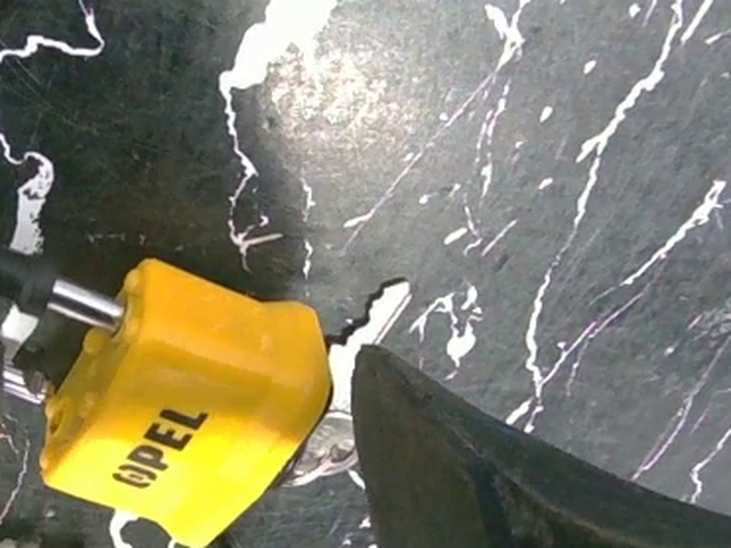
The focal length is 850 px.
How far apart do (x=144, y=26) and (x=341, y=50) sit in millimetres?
33

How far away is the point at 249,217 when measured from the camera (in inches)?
6.03

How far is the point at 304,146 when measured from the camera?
0.15m

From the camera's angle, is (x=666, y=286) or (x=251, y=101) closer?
(x=251, y=101)

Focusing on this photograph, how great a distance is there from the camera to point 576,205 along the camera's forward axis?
0.583ft

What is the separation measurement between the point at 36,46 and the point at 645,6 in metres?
0.10

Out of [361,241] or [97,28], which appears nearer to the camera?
[97,28]

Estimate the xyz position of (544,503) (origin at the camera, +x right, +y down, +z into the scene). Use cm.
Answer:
(1.6, 2.1, 8.3)

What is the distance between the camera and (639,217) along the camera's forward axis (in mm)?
185

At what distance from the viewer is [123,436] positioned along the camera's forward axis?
137 mm

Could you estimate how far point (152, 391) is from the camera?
5.27 inches

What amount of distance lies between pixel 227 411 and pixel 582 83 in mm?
85

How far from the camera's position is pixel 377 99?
14.9 cm

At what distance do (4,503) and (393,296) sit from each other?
0.09 m

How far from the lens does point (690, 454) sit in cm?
23.9

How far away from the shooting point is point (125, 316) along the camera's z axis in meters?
0.14

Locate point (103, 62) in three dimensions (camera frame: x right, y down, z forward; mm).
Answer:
(-41, -33, 128)

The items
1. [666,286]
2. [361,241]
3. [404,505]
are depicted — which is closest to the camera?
[404,505]

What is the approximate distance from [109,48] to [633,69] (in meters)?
0.09

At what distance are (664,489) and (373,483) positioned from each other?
0.442ft

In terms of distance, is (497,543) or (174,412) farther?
(174,412)

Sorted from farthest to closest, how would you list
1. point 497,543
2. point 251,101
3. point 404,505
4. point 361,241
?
point 361,241
point 251,101
point 404,505
point 497,543

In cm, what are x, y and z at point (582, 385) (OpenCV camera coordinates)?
(4.8, 2.5, 21.0)
